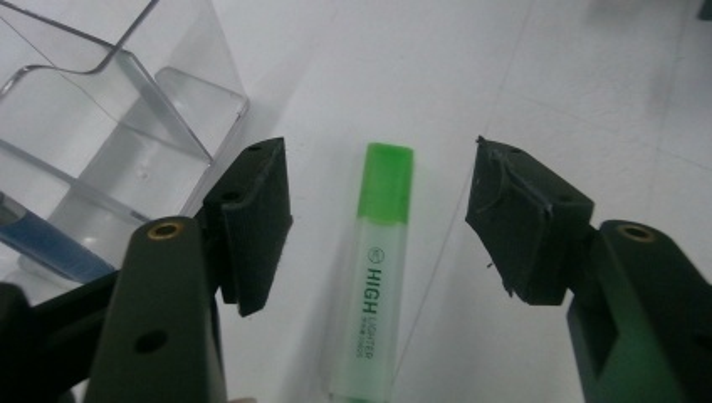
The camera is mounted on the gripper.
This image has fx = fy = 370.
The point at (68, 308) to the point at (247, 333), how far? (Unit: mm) 102mm
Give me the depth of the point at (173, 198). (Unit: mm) 179mm
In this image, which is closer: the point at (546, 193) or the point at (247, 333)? the point at (546, 193)
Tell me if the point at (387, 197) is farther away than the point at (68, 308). yes
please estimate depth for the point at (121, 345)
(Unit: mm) 51mm
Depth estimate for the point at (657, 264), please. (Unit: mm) 67mm
